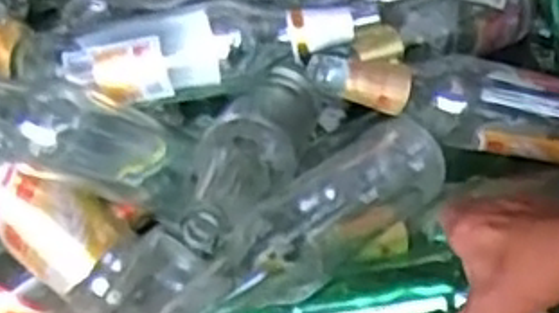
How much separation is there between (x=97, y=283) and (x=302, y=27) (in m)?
0.232

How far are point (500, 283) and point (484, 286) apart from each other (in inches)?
0.54

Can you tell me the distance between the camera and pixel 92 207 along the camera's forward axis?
2.417 ft

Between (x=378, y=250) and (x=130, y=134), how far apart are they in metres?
0.197

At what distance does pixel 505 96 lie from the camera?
2.456 ft

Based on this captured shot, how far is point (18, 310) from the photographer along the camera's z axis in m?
0.776

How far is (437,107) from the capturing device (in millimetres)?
733

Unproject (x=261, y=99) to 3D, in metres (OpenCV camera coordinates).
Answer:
(-0.013, -0.043, 0.774)

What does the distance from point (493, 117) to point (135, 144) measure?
27.4 centimetres

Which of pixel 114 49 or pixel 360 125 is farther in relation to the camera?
pixel 360 125

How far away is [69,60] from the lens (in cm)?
73.5

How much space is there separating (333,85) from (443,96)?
8.1cm

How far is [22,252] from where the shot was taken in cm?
74.1

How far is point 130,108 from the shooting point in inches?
29.47

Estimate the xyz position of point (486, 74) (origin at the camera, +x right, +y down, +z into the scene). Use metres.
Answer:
(0.157, -0.062, 0.752)

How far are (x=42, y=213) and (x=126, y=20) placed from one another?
15.3 cm

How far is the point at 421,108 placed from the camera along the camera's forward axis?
741 mm

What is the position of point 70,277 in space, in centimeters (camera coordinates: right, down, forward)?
(-14.6, 8.6, 74.0)

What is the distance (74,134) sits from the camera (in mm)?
725
